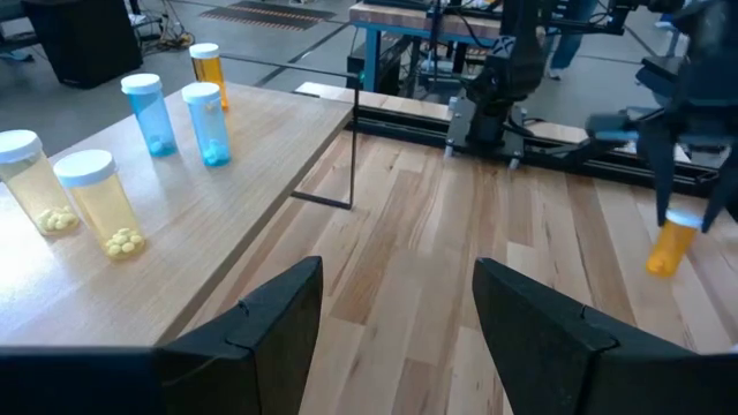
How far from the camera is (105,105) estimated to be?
246.3cm

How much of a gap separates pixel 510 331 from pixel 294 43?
12.624 feet

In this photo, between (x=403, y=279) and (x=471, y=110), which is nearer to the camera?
(x=403, y=279)

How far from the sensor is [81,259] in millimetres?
218

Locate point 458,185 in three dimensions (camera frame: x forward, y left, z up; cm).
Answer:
(55.8, -13.0, 3.8)

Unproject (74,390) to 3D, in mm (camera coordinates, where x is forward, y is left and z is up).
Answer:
(34, 28, -17)

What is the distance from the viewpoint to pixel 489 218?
0.500 metres

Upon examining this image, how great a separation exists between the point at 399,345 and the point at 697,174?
55.7 cm

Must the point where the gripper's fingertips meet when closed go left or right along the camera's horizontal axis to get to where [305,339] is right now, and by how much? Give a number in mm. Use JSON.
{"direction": "left", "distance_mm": 25}

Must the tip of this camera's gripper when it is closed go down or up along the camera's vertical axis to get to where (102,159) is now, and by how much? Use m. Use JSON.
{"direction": "up", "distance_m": 0.046}

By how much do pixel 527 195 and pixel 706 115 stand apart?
23.2cm

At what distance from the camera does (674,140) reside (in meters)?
0.358

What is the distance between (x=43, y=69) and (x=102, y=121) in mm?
1189

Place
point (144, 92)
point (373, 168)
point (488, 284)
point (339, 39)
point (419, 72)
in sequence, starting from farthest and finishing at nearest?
point (339, 39), point (419, 72), point (373, 168), point (144, 92), point (488, 284)

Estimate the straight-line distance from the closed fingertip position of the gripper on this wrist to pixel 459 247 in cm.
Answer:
35.8

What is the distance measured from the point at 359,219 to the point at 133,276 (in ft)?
0.985

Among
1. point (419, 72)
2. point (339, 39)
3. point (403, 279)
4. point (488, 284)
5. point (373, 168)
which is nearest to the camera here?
point (488, 284)

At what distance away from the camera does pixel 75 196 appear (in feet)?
0.641

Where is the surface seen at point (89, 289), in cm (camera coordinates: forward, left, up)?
(20.3, 15.5, -4.3)

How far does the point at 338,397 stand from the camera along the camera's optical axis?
1.010 feet

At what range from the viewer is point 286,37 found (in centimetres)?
361.4

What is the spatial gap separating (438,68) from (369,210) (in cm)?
245.1

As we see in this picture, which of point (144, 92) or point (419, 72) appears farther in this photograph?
point (419, 72)

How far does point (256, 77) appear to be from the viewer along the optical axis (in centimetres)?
287.1

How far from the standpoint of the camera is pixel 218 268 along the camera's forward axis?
0.221 m

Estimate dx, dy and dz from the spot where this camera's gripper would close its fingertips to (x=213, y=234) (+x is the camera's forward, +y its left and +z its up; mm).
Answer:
(133, 113, 3)
